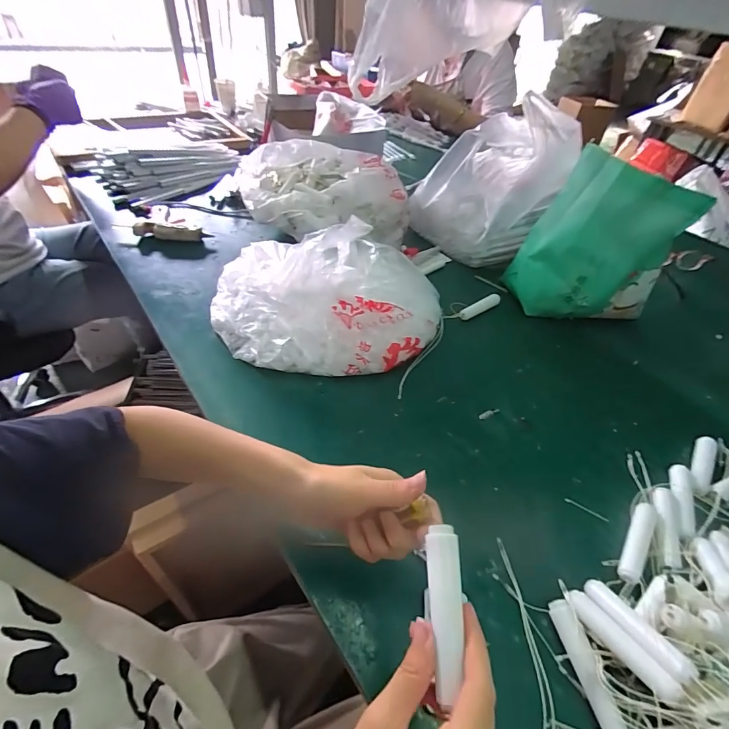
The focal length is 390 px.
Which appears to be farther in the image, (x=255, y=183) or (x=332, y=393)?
(x=255, y=183)

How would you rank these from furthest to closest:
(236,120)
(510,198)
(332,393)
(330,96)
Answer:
(236,120), (330,96), (510,198), (332,393)

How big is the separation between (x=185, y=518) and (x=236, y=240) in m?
0.532

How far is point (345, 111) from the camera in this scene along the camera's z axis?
3.490 feet

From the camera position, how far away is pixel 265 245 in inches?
25.74

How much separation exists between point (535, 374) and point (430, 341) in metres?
0.160

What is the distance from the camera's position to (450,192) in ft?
2.556

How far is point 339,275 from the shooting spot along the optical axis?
0.546 m

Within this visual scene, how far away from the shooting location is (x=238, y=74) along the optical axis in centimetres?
173.0

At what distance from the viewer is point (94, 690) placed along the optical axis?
24.4 cm

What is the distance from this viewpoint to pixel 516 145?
2.539 ft

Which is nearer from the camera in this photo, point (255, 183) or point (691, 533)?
point (691, 533)

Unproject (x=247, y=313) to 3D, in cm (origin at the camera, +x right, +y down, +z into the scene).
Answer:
(-16.7, -7.2, 56.0)

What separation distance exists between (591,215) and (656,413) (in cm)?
28.8

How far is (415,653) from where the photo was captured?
214mm

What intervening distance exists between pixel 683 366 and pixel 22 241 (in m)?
1.364

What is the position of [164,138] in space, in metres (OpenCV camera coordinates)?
(-0.600, -0.677, 1.176)

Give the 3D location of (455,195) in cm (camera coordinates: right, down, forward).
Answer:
(17.9, -33.5, 77.5)

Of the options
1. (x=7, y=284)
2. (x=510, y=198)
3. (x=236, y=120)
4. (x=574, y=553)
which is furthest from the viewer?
(x=236, y=120)

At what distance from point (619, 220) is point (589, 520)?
1.289 feet

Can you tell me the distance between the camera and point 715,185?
1809mm

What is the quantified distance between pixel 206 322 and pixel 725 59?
8.347ft

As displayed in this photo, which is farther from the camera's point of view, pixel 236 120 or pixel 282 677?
pixel 236 120
